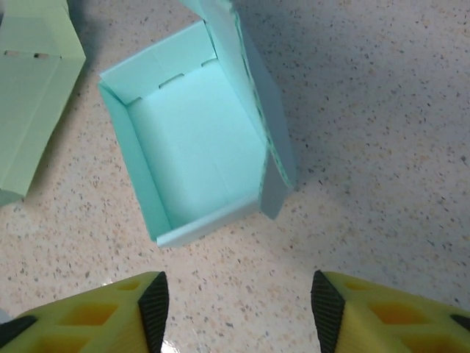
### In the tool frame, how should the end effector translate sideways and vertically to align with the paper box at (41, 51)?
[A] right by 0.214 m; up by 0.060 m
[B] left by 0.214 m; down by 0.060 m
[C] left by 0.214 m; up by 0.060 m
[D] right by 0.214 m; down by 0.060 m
[C] left by 0.214 m; up by 0.060 m

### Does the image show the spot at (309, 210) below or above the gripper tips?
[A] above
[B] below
[A] above

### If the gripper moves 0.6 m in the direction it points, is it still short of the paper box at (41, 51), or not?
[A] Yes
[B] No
[B] No

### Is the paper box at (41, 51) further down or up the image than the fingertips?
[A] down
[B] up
[B] up

